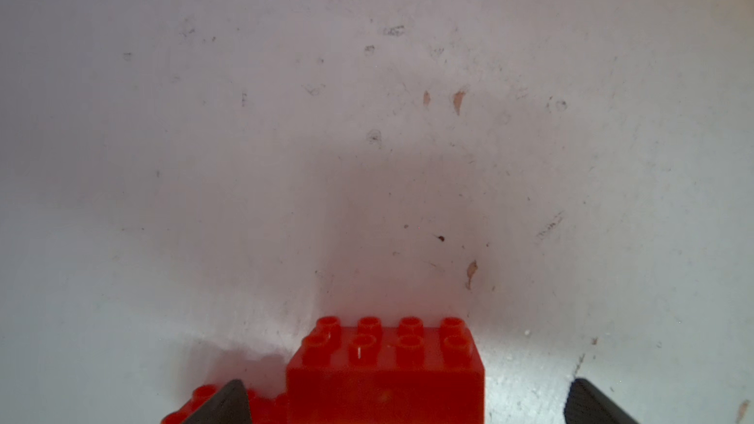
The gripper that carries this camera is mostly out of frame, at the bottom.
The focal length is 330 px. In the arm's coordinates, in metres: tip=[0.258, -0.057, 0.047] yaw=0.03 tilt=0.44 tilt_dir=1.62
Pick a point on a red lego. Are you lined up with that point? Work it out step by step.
Red lego: at (370, 376)
Going straight down, the gripper lands at: (404, 386)
Offset right in the image: about -0.011 m
Offset up in the image: about 0.003 m
Image right, in the arm's axes = (cos(yaw), sin(yaw)) = (cos(0.03), sin(0.03)) = (1.000, 0.030)
Image up, in the arm's axes = (-sin(yaw), cos(yaw)) = (-0.030, 1.000)
Move = offset right * image right + offset up * image up = -0.011 * (1.000, 0.030) + 0.003 * (-0.030, 1.000) = (-0.011, 0.003) m
New position = tip + move = (0.258, -0.057) + (-0.011, 0.003) = (0.247, -0.054) m
Distance to move = sqrt((-0.011)^2 + 0.003^2) = 0.011 m
Lined up (within 0.02 m)? 0.011 < 0.02, so yes
